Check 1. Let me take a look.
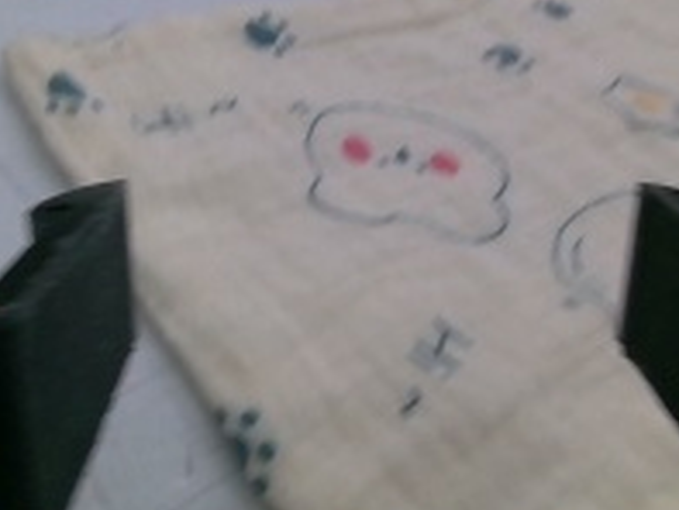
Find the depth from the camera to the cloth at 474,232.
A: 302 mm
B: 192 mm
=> B
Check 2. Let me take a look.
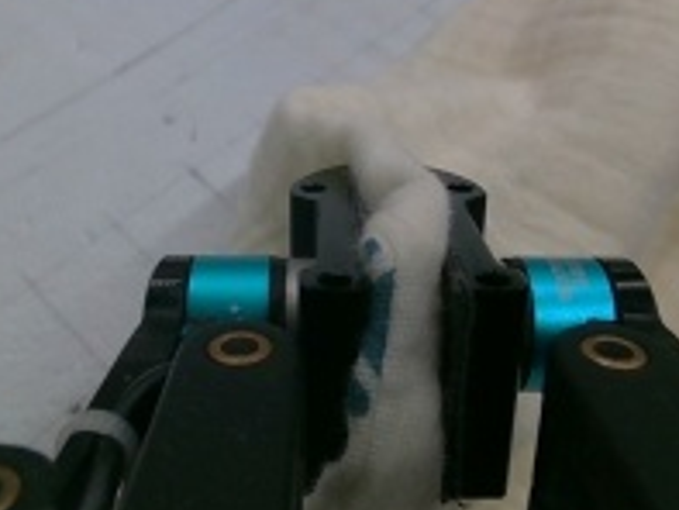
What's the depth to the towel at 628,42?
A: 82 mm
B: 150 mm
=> B
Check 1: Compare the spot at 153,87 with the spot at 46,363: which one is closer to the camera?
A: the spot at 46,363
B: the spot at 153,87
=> A
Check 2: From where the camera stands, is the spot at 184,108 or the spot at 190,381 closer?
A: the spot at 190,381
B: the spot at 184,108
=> A
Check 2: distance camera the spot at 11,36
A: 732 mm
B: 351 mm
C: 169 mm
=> C
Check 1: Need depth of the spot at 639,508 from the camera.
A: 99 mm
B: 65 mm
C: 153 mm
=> C
